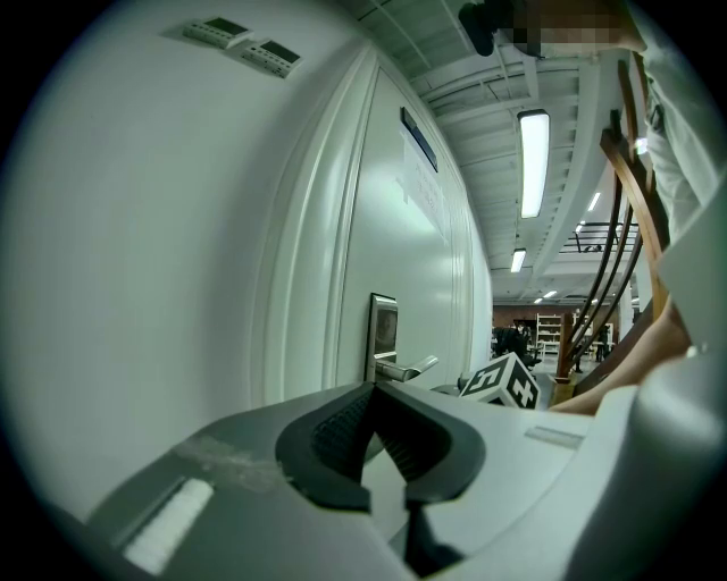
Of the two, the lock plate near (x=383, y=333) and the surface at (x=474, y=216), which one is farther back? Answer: surface at (x=474, y=216)
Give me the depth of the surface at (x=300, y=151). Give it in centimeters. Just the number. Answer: 16.3
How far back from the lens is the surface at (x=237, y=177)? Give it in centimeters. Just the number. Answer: 12.7
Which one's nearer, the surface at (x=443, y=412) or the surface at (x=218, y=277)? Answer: surface at (x=443, y=412)
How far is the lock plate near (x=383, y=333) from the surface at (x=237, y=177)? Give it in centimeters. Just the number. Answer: 29.1
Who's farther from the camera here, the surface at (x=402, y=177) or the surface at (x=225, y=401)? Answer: surface at (x=402, y=177)
